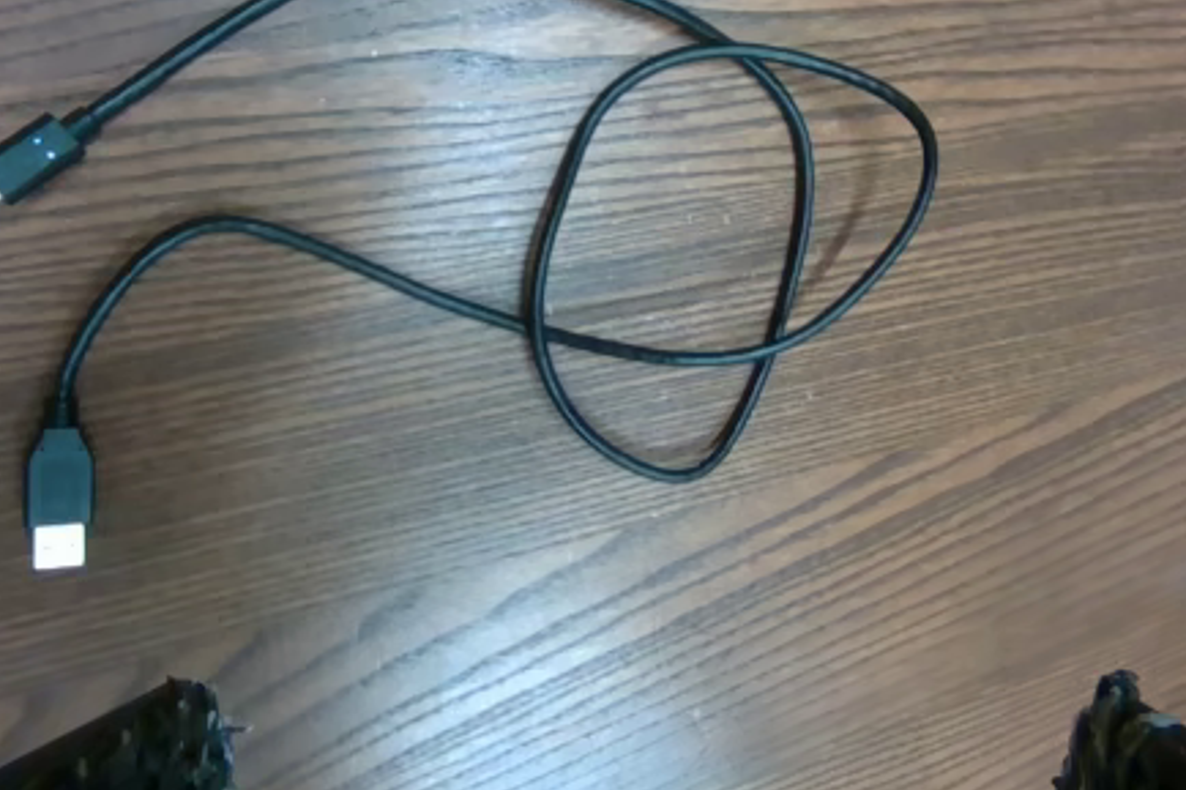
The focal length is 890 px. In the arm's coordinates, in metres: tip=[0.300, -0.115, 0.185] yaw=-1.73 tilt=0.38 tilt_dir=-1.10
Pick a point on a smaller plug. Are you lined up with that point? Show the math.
Smaller plug: at (58, 471)
Where the gripper would land: (459, 386)
Offset right in the picture: about -0.109 m
Offset up in the picture: about -0.015 m
Picture right, in the arm's axes = (cos(yaw), sin(yaw)) = (cos(-1.73), sin(-1.73)) = (-0.159, -0.987)
Picture up, in the arm's axes = (-sin(yaw), cos(yaw)) = (0.987, -0.159)
Move = offset right * picture right + offset up * picture up = -0.109 * (-0.159, -0.987) + (-0.015) * (0.987, -0.159) = (0.003, 0.110) m
Goal = tip + move = (0.300, -0.115) + (0.003, 0.110) = (0.303, -0.005) m
Distance to move = sqrt(0.003^2 + 0.110^2) = 0.110 m
Lined up (within 0.02 m)? 0.110 >= 0.02, so no
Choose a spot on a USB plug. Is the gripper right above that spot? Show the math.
USB plug: at (28, 159)
Where the gripper would land: (459, 386)
Offset right in the picture: about -0.104 m
Offset up in the picture: about 0.064 m
Picture right, in the arm's axes = (cos(yaw), sin(yaw)) = (cos(-1.73), sin(-1.73)) = (-0.159, -0.987)
Picture up, in the arm's axes = (-sin(yaw), cos(yaw)) = (0.987, -0.159)
Move = offset right * picture right + offset up * picture up = -0.104 * (-0.159, -0.987) + 0.064 * (0.987, -0.159) = (0.080, 0.092) m
Goal = tip + move = (0.300, -0.115) + (0.080, 0.092) = (0.380, -0.023) m
Distance to move = sqrt(0.080^2 + 0.092^2) = 0.122 m
Lined up (within 0.02 m)? 0.122 >= 0.02, so no
